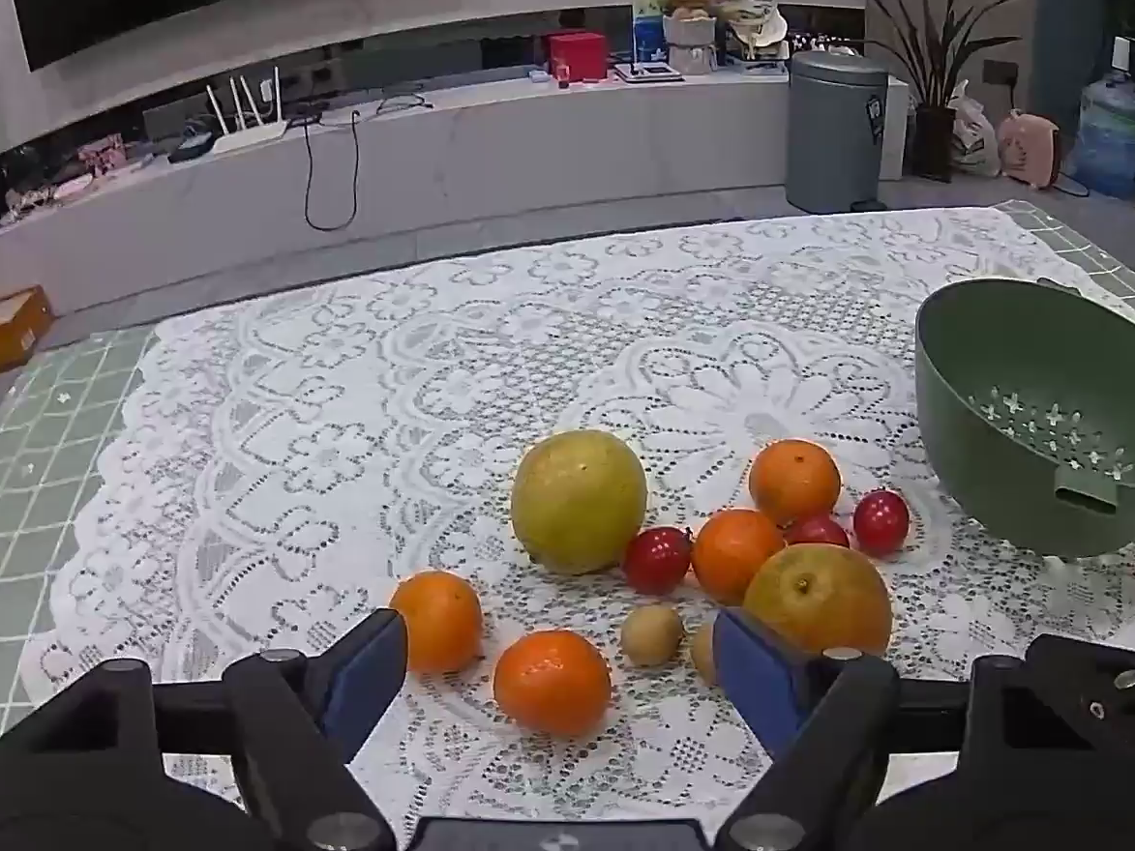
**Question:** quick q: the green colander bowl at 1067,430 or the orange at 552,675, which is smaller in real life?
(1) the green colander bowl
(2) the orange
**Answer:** (2)

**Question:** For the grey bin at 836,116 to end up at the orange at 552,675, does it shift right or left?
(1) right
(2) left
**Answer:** (2)

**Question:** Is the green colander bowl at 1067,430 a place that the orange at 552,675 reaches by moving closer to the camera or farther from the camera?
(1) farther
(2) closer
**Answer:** (1)

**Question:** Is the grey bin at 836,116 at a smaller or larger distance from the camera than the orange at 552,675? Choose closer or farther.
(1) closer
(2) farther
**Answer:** (2)

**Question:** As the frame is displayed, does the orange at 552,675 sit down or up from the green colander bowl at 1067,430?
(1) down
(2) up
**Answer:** (1)

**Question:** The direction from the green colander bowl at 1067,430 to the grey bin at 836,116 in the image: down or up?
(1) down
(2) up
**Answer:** (2)

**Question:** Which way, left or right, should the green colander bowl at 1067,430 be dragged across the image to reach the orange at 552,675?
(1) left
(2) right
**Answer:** (1)

